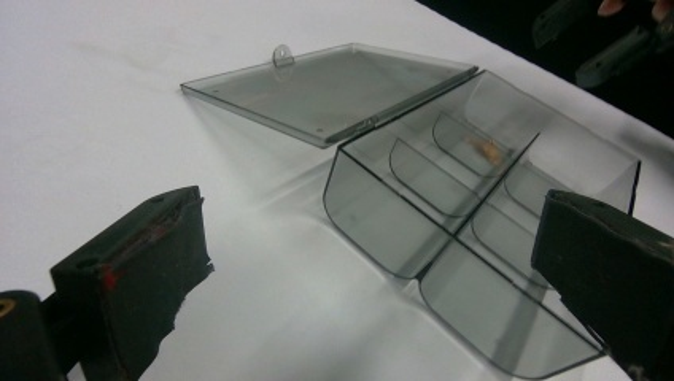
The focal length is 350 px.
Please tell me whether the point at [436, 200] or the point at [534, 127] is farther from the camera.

the point at [534, 127]

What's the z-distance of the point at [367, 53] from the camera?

34.1 centimetres

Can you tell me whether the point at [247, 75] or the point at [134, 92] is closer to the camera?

the point at [134, 92]

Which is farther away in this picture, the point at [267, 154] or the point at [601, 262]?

the point at [267, 154]

